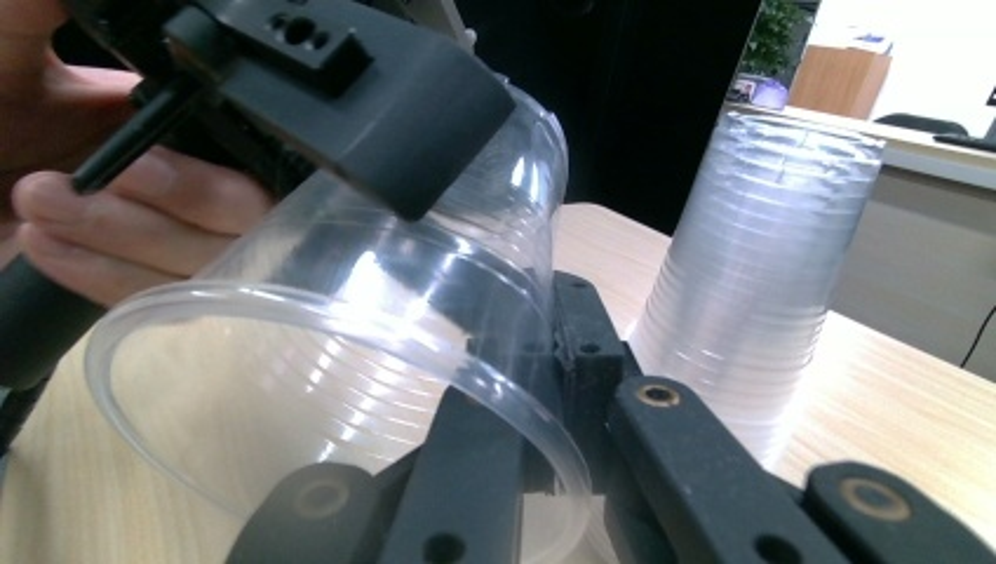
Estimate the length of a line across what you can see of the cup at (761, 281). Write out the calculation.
Physical size: about 5.4 cm
Edges: (670, 249), (827, 304)
Size in pixels = sqrt((827 - 670)^2 + (304 - 249)^2) = 166 px
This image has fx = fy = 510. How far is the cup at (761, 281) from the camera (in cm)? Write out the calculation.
Depth = focal length * physical size / size in pixels = 510 * 5.4 / 166 = 16.6 cm
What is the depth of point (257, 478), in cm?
11.6
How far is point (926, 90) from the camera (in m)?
1.655
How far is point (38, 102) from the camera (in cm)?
13.5
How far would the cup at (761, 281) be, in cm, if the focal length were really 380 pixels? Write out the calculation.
Depth = focal length * physical size / size in pixels = 380 * 5.4 / 166 = 12.4 cm
